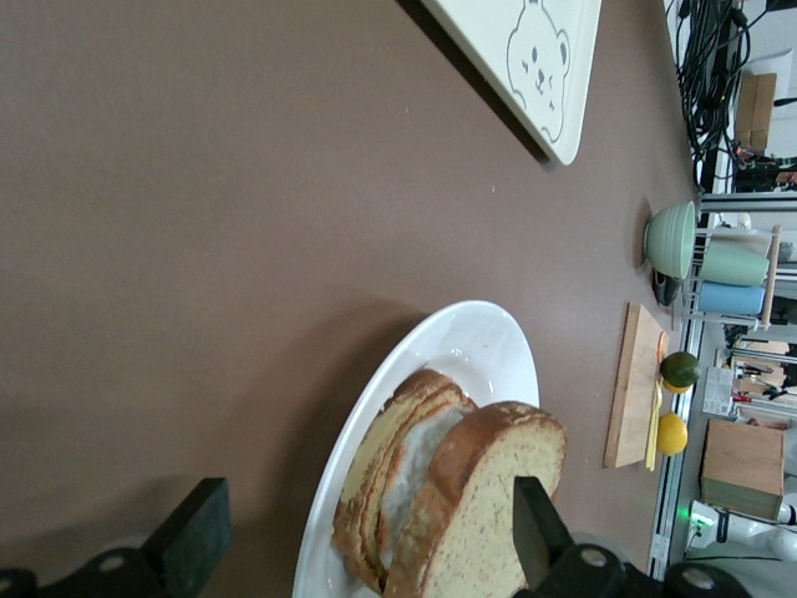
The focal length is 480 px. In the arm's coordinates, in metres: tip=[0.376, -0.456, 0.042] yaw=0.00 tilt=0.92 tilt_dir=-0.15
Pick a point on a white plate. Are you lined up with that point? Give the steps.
White plate: pixel (471, 341)
Where the gripper would land if lowered vertically: (332, 469)
Offset right in the picture ≈ 0.123 m
Offset up in the picture ≈ 0.016 m
Picture right, in the arm's axes = (cos(yaw), sin(yaw)) = (cos(0.00), sin(0.00)) = (1.000, 0.000)
Picture up, in the arm's axes = (-sin(yaw), cos(yaw)) = (0.000, 1.000)
Move = offset right · picture right + offset up · picture up = 0.123 · (1.000, 0.000) + 0.016 · (0.000, 1.000) = (0.123, 0.016) m
Goal = tip + move = (0.376, -0.456) + (0.123, 0.016) = (0.499, -0.440) m
Distance to move = √(0.123² + 0.016²) = 0.124 m
Lined up (within 0.02 m)? 0.124 ≥ 0.02, so no
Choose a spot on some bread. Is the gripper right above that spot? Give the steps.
Bread: pixel (427, 398)
Where the gripper would land if lowered vertically: (332, 469)
Offset right in the picture ≈ 0.075 m
Offset up in the picture ≈ -0.001 m
Picture right, in the arm's axes = (cos(yaw), sin(yaw)) = (cos(0.00), sin(0.00)) = (1.000, 0.000)
Picture up, in the arm's axes = (-sin(yaw), cos(yaw)) = (0.000, 1.000)
Move = offset right · picture right + offset up · picture up = 0.075 · (1.000, 0.000) + (-0.001) · (0.000, 1.000) = (0.075, -0.001) m
Goal = tip + move = (0.376, -0.456) + (0.075, -0.001) = (0.451, -0.457) m
Distance to move = √(0.075² + (-0.001)²) = 0.075 m
Lined up (within 0.02 m)? 0.075 ≥ 0.02, so no
